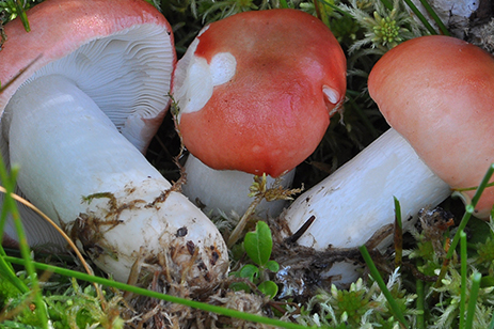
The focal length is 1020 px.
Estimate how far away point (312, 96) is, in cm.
23.7
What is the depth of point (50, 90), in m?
0.248
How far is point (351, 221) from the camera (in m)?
0.243
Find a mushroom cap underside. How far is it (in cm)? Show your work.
Pixel: (86, 58)
Edges: (1, 83), (172, 41)
Size in pixels = √((172 − 1)² + (83 − 41)²) = 176 px
Physical size ≈ 4.2 cm
Distance = focal length × physical size / size in pixels = 1020 × 4.2 / 176 = 24.3 cm
